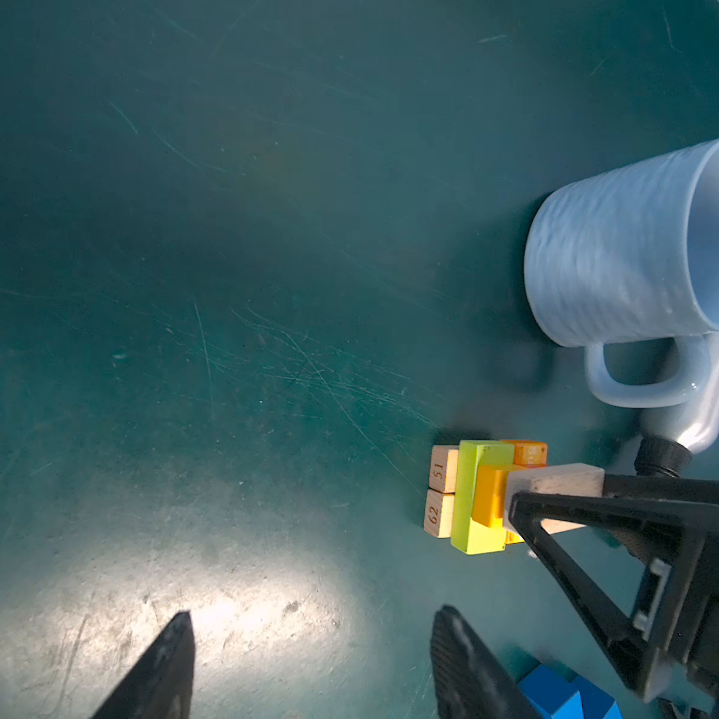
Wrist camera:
Give me the fingertip distance to the white mug @ (642, 249). about 23 centimetres
